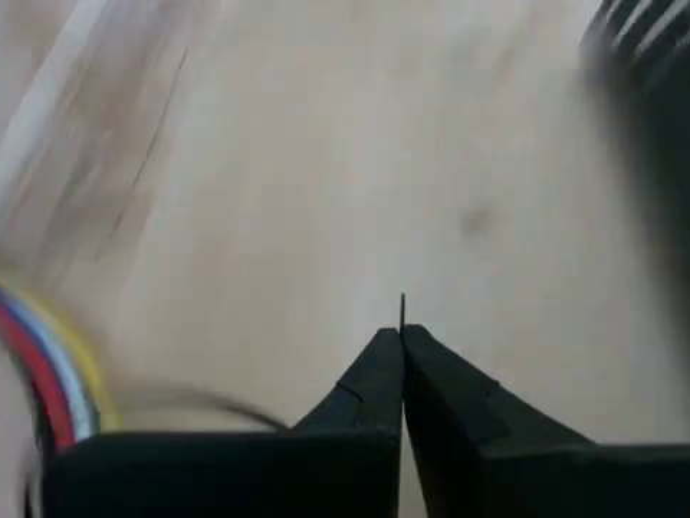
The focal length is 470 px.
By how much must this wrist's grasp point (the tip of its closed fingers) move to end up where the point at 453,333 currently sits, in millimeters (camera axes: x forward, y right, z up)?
(42, 22, -5)

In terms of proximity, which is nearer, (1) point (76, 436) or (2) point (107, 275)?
(1) point (76, 436)

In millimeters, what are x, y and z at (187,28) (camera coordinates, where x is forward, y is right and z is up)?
(238, -80, 117)

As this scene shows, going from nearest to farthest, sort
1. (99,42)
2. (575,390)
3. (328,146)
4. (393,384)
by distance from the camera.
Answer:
(393,384) < (575,390) < (328,146) < (99,42)

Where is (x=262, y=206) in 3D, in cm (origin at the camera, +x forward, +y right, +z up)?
(18.3, -3.2, 2.0)

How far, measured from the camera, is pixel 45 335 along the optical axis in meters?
0.168

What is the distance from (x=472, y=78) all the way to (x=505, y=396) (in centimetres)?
16.4

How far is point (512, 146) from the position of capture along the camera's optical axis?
181 mm

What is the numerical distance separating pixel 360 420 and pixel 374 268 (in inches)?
4.13

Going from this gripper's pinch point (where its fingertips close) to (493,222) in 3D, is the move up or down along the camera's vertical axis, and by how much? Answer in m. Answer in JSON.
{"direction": "up", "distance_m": 0.032}

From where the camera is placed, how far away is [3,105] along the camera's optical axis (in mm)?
231

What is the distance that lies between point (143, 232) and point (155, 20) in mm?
129

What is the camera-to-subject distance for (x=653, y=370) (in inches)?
5.41

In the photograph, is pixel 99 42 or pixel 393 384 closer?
pixel 393 384

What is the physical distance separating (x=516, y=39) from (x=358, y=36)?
0.235ft

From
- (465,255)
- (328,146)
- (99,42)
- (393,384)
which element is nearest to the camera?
(393,384)

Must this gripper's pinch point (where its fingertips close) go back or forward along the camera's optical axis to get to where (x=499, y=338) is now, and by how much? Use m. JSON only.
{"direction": "forward", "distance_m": 0.040}

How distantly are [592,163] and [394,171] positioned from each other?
0.243ft

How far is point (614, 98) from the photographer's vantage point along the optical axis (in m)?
0.184

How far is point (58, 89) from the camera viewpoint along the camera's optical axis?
23.1 centimetres

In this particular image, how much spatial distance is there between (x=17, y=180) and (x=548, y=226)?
22.1 centimetres

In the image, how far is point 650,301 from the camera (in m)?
0.147

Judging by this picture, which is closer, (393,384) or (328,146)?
(393,384)

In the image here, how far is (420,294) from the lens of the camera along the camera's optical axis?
159 mm

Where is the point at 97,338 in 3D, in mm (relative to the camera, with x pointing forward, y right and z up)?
(167, -89, -29)

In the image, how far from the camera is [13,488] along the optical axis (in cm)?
14.8

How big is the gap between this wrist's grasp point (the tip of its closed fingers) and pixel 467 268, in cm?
6.2
